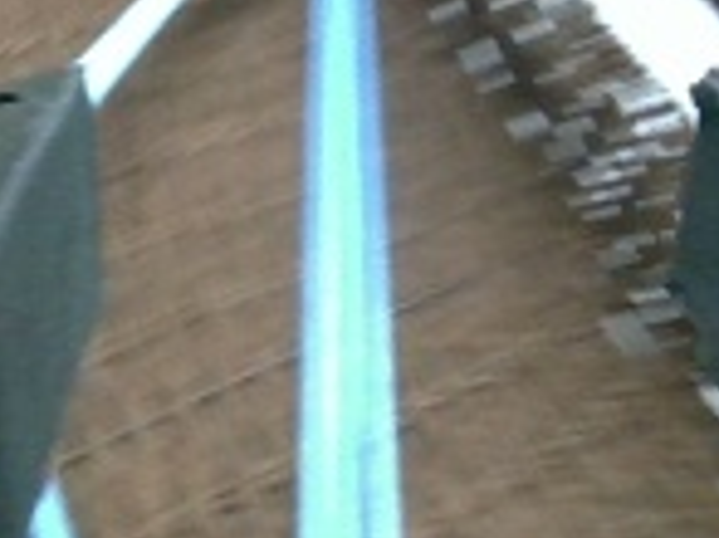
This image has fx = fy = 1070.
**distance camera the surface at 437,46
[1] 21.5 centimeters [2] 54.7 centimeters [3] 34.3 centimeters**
3

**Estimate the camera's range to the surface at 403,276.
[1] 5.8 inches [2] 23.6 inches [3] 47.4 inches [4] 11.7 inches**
4

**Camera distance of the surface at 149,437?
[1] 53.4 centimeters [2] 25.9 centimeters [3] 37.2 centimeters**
2

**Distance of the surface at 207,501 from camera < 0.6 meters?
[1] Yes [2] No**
1

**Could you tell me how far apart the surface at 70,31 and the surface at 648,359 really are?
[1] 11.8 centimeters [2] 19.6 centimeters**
2

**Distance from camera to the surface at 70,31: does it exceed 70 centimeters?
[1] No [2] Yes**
1

